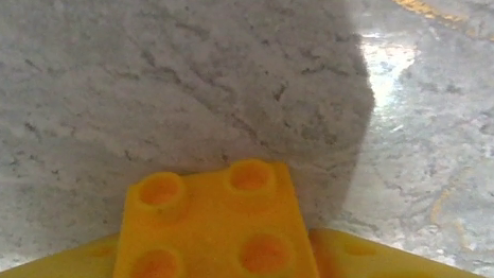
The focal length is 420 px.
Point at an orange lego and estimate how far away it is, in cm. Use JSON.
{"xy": [215, 273], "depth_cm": 6.3}
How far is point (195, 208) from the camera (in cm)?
7.4
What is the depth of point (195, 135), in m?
0.077
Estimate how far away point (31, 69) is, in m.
0.068
